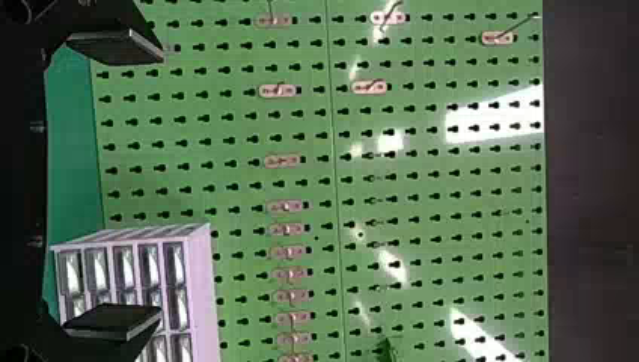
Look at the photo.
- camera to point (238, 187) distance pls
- I'd say 72.1cm.
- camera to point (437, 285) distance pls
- I'd say 75.3cm.
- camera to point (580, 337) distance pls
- I'd say 177.3cm.
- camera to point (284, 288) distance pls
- I'd say 72.5cm.
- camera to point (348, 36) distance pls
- I'd say 70.7cm.
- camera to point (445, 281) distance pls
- I'd say 75.4cm.
